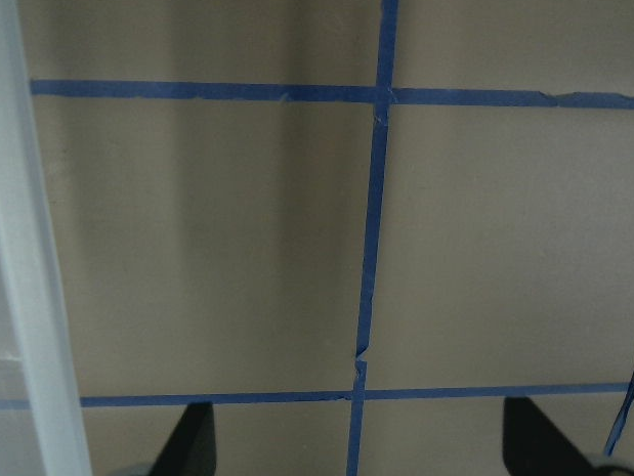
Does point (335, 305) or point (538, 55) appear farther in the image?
point (335, 305)

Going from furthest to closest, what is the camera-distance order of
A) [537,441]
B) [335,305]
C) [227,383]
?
[227,383] → [335,305] → [537,441]

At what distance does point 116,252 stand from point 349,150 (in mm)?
175

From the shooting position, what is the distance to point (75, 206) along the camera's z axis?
316 millimetres

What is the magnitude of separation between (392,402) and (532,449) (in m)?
0.29

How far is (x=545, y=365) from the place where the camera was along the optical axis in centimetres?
39.5

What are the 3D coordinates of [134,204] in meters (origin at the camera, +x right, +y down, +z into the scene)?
(-0.121, -0.022, 0.318)

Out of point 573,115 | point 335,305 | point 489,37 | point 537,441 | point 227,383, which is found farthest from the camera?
point 227,383

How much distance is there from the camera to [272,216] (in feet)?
1.07

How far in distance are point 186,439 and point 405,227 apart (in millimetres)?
242

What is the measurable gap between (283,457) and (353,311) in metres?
0.16

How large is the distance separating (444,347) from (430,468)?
136mm

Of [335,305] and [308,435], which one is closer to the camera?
[335,305]

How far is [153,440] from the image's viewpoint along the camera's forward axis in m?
0.40

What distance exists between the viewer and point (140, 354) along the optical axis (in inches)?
14.43

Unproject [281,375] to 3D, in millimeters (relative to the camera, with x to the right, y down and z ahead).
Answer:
(-29, 110, 383)

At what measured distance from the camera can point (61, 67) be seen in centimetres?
28.2

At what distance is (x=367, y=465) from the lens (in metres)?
0.43

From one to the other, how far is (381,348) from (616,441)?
10.05 inches

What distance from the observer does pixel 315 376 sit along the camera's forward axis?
38.5 centimetres

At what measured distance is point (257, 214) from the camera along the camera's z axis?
1.070 feet

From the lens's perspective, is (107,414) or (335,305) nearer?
(335,305)

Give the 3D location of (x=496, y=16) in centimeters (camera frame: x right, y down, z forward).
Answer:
(10.7, -13.3, 28.4)
